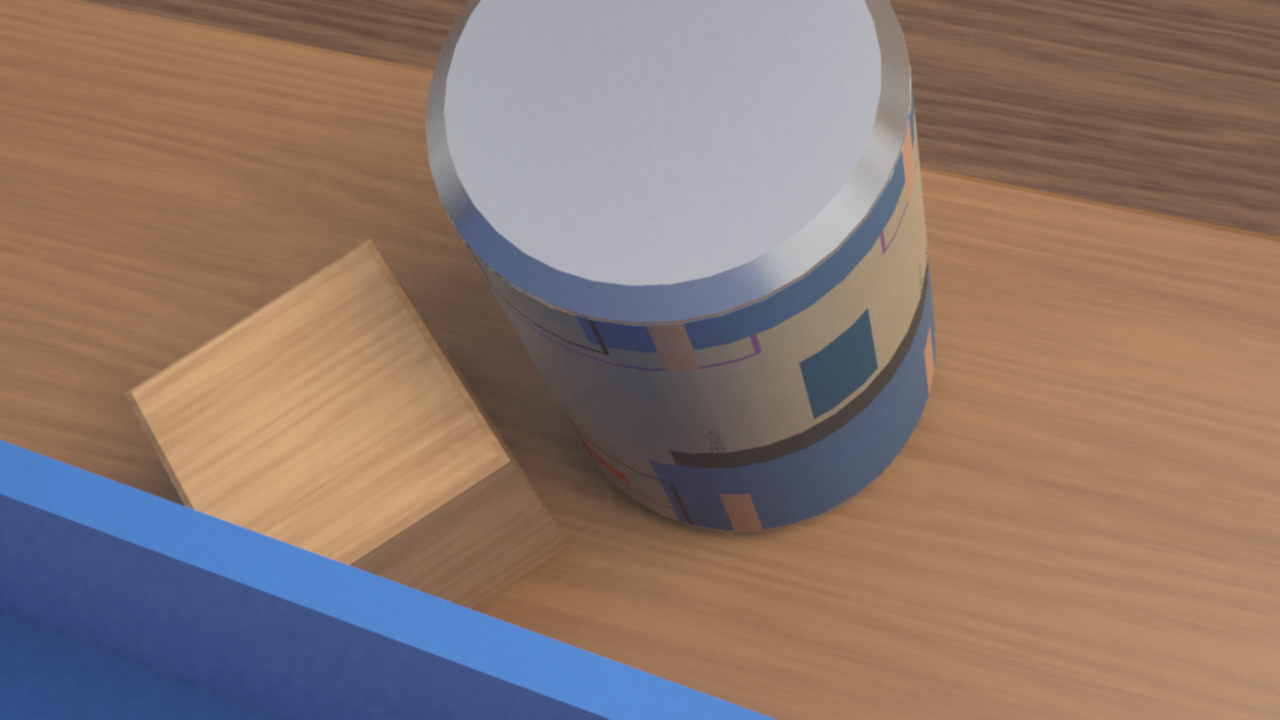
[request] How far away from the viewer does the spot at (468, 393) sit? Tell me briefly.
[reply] 351 mm from the camera.
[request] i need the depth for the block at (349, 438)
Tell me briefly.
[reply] Maybe 348 mm.
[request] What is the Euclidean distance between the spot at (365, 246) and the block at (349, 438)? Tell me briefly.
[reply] Somewhere around 37 mm.
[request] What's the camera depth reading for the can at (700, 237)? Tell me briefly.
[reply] Approximately 286 mm.
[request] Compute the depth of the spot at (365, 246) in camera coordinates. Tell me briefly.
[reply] 362 mm, roughly.
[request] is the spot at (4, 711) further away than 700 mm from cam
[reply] No.
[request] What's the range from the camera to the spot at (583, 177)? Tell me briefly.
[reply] 293 mm, roughly.
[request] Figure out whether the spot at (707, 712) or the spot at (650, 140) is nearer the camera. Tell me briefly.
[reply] The spot at (707, 712) is closest.
